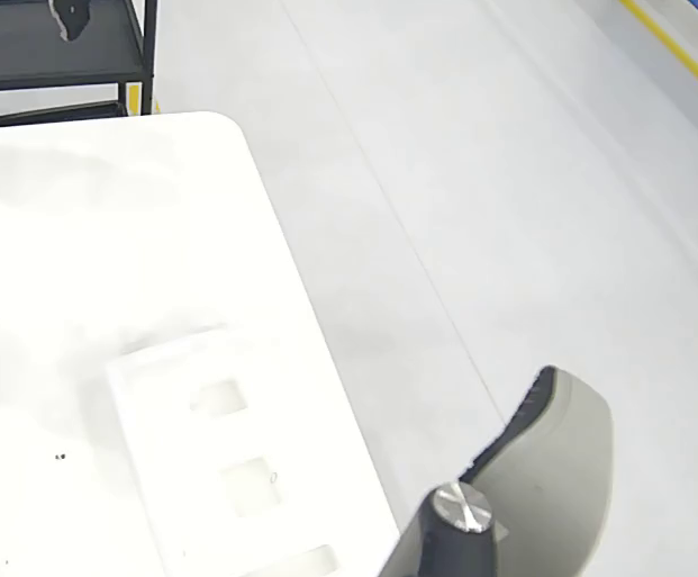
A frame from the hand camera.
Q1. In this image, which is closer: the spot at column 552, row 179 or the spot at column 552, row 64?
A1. The spot at column 552, row 179

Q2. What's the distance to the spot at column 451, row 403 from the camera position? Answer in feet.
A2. 4.6 feet

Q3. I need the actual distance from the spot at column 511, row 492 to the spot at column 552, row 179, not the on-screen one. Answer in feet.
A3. 6.9 feet

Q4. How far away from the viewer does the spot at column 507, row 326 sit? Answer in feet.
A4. 5.3 feet

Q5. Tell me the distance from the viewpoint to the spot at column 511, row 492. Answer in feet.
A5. 0.3 feet

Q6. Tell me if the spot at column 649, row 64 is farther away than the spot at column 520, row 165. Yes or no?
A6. Yes

